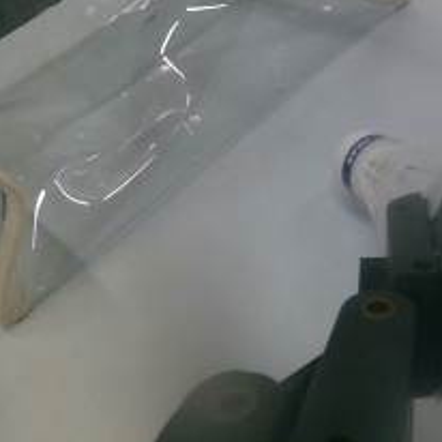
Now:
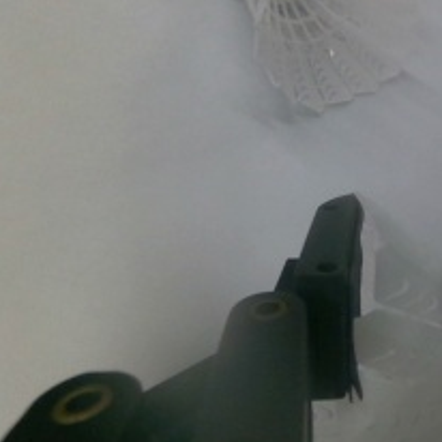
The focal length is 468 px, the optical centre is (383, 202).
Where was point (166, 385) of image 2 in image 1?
on the gripper
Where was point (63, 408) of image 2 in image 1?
on the gripper
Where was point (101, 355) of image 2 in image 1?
out of view
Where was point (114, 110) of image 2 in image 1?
hidden
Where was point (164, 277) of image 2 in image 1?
out of view
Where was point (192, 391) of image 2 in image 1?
on the gripper
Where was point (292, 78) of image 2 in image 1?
out of view
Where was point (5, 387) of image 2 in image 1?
out of view
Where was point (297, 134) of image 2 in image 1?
out of view
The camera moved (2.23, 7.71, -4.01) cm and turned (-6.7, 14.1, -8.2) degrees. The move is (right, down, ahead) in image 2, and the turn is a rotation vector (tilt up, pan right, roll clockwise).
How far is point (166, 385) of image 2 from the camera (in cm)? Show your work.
Same point in image 1: it moves with the camera, so can't triangulate
Depth ≈ 6.3 cm
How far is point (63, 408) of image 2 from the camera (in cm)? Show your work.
Same point in image 1: it moves with the camera, so can't triangulate
Depth ≈ 5.5 cm
